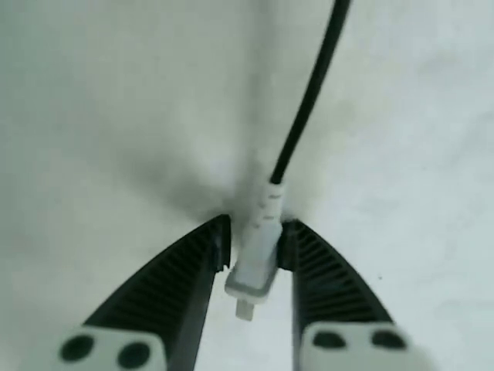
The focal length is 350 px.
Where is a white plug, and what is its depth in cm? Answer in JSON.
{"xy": [249, 281], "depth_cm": 12.1}
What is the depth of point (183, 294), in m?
0.093
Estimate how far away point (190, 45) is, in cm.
9.8
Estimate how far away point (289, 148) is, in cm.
10.3
